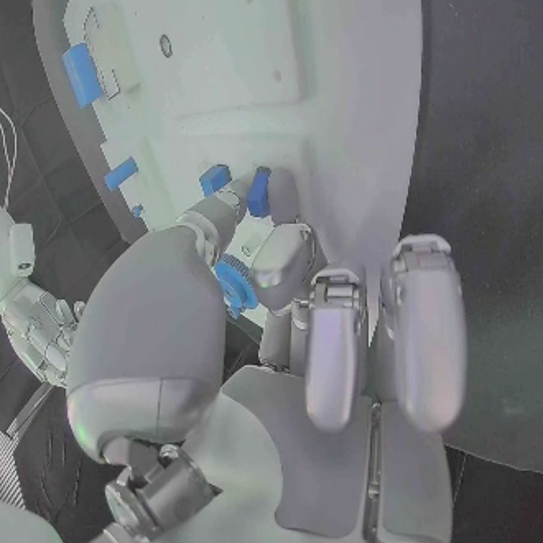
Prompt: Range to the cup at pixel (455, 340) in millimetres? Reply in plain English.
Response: I'd need a view that shows the cup, and this one doesn't.

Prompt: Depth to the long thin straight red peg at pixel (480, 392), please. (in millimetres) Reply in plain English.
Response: I can't tell, because I don't see any long thin straight red peg.

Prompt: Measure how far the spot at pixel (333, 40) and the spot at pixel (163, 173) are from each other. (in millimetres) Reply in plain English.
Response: Approximately 190 mm.

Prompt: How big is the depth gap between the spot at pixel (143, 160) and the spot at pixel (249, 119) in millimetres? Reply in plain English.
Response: About 99 mm.

